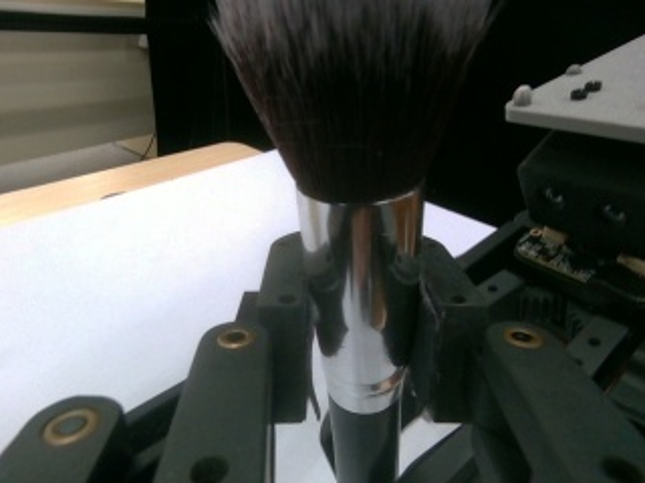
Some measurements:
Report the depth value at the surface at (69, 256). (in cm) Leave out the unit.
33.3
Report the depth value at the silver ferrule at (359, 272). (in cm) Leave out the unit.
8.1
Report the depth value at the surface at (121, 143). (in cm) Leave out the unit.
171.7
